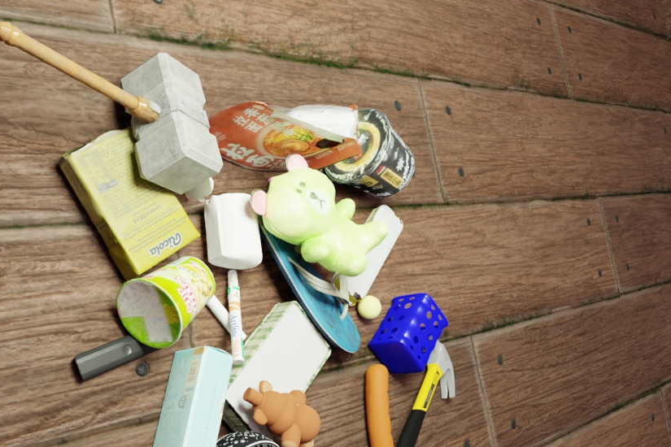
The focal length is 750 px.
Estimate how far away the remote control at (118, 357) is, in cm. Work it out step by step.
Edge pixels: (80, 380), (155, 348)
Actual size across the line of sight: about 10.4 cm
Apparent size = sqrt((155 - 80)^2 + (380 - 348)^2) = 82 px
Distance from the camera = focal length * actual size / apparent size = 750 * 10.4 / 82 = 95.1 cm
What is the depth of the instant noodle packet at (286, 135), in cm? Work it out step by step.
Edge pixels: (210, 131), (355, 131)
Actual size across the line of sight: about 21.4 cm
Apparent size = 355 - 210 = 145 px
Distance from the camera = focal length * actual size / apparent size = 750 * 21.4 / 145 = 110.7 cm
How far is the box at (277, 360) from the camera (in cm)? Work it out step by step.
Edge pixels: (311, 321), (236, 414)
Actual size across the line of sight: about 17.5 cm
Apparent size = sqrt((311 - 236)^2 + (414 - 321)^2) = 119 px
Distance from the camera = focal length * actual size / apparent size = 750 * 17.5 / 119 = 110.3 cm
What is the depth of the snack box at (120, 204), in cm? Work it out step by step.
Edge pixels: (91, 141), (165, 259)
Actual size across the line of sight: about 18.5 cm
Apparent size = sqrt((165 - 91)^2 + (259 - 141)^2) = 139 px
Distance from the camera = focal length * actual size / apparent size = 750 * 18.5 / 139 = 99.8 cm
